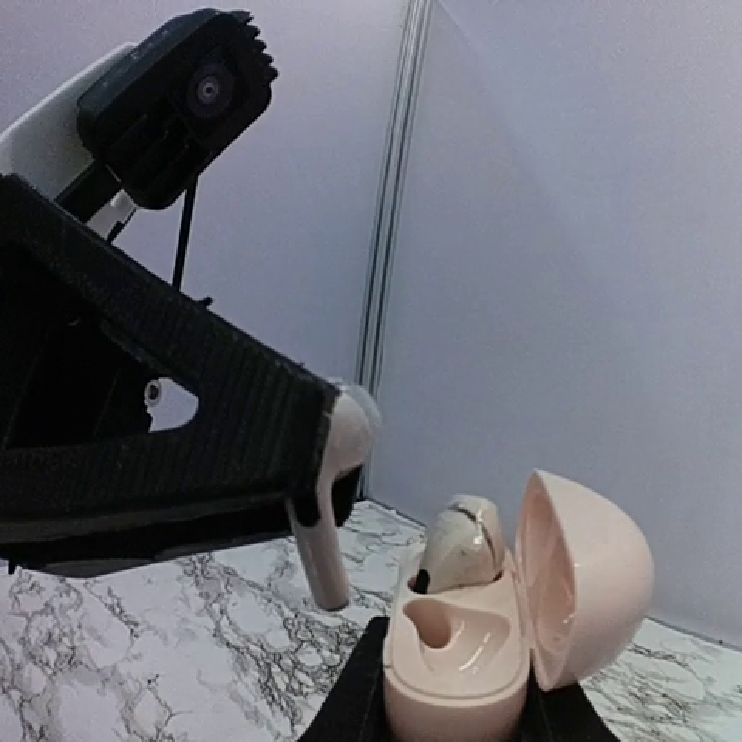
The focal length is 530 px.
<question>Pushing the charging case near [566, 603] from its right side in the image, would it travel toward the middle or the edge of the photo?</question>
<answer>The middle</answer>
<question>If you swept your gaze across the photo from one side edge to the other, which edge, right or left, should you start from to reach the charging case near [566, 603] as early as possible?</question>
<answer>Right</answer>
